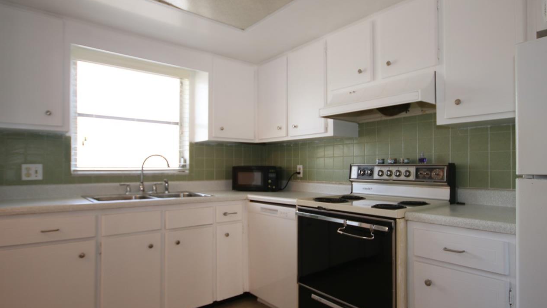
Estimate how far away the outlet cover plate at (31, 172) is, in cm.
227.3
